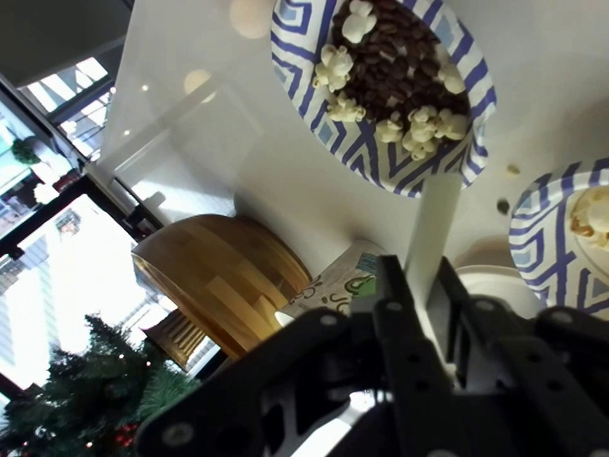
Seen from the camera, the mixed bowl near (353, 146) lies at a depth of 328 millimetres.
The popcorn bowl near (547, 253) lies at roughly 280 millimetres from the camera.
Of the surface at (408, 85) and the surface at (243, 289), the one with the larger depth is the surface at (243, 289).
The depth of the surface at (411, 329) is 115 millimetres.
